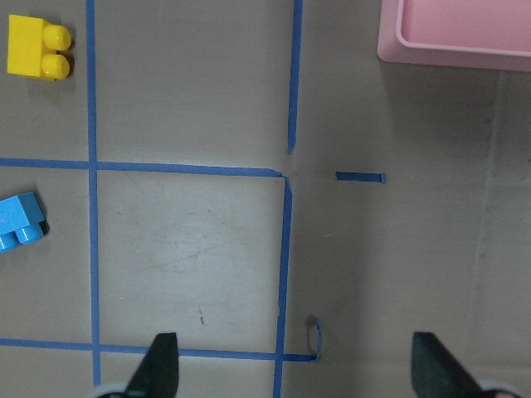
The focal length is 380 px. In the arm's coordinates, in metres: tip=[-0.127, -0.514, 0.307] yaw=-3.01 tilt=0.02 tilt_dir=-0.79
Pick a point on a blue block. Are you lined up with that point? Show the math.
Blue block: pixel (21, 213)
Going straight down, the gripper lands at: (282, 221)
Error right in the picture ≈ -0.305 m
Error up in the picture ≈ 0.018 m
Picture right, in the arm's axes = (cos(yaw), sin(yaw)) = (cos(-3.01), sin(-3.01)) = (-0.991, -0.131)
Picture up, in the arm's axes = (-sin(yaw), cos(yaw)) = (0.131, -0.991)
Move = error right × picture right + error up × picture up = -0.305 × (-0.991, -0.131) + 0.018 × (0.131, -0.991) = (0.305, 0.022) m
New position = tip + move = (-0.127, -0.514) + (0.305, 0.022) = (0.178, -0.492) m
Distance to move = √(0.305² + 0.022²) = 0.306 m
Lined up (within 0.02 m)? 0.306 ≥ 0.02, so no
